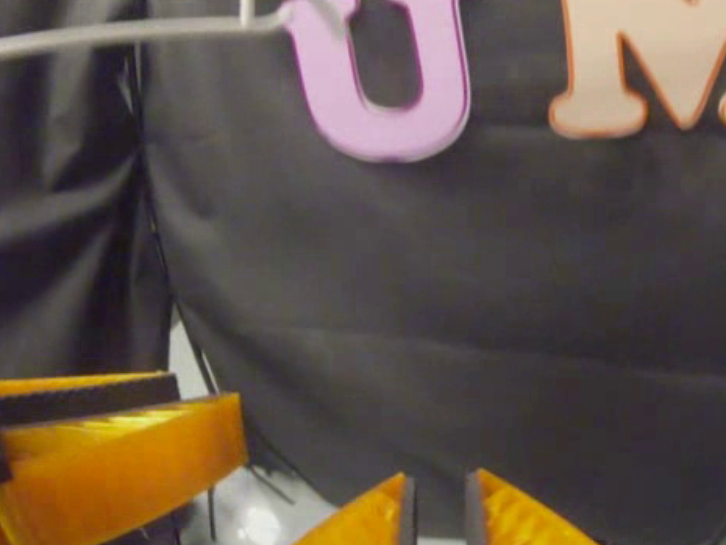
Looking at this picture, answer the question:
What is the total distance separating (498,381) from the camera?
28.19 inches

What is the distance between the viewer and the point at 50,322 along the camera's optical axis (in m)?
0.703

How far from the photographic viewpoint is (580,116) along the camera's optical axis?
1.705ft

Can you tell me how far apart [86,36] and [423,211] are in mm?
523

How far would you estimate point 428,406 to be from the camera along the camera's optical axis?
791mm

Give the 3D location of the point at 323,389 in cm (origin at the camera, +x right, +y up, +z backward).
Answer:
(-7.4, -23.9, -87.9)

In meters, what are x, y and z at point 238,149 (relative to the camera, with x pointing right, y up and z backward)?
(-0.207, 0.225, -0.773)

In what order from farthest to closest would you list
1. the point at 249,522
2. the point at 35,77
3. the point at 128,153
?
the point at 249,522, the point at 128,153, the point at 35,77

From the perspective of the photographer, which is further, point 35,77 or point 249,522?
point 249,522

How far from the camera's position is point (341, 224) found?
73.5 centimetres

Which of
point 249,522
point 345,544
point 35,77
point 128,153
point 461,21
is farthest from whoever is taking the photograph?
point 249,522

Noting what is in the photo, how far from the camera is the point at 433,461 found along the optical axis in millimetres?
845

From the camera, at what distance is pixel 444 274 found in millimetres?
691

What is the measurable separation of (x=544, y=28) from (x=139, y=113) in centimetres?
73.0

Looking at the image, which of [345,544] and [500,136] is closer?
[345,544]

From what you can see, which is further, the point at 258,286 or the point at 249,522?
the point at 249,522

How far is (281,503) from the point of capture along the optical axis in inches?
47.42

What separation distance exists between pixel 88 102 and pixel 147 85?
0.453 feet

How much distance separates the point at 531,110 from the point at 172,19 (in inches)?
25.70

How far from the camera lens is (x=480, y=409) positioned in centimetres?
75.1

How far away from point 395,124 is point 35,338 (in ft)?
2.246

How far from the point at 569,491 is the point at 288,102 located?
879 mm

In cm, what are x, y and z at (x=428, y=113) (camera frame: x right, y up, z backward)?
(8.0, 23.4, -61.0)
